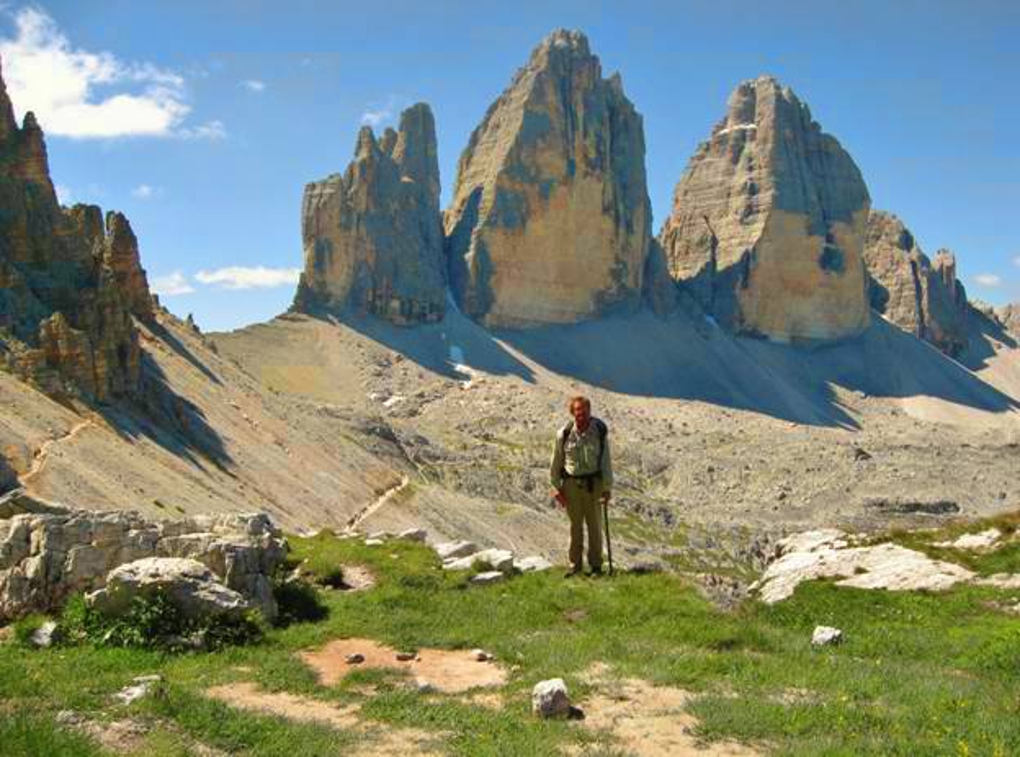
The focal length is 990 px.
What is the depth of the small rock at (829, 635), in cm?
1182.0
